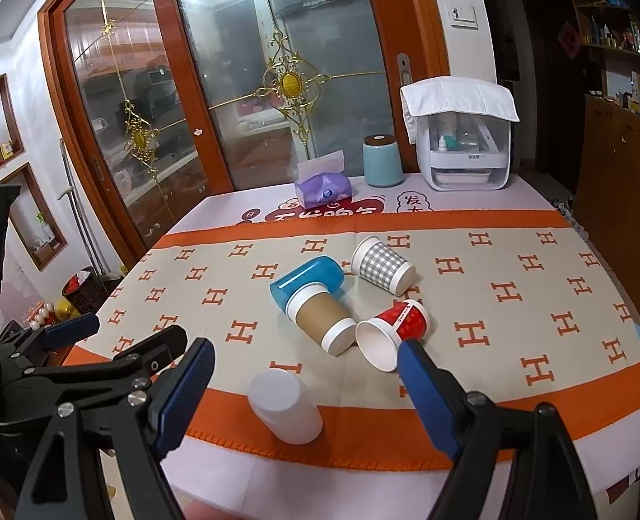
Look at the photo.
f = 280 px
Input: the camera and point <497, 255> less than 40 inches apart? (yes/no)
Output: Yes.
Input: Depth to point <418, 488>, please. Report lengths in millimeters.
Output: 198 millimeters.
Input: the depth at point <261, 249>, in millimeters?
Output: Looks like 604 millimeters.
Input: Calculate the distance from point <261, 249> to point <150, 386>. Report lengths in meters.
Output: It comes to 0.529 meters.
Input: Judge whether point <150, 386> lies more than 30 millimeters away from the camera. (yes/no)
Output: Yes.
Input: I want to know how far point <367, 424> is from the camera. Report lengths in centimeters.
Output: It's about 27.1 centimeters away.
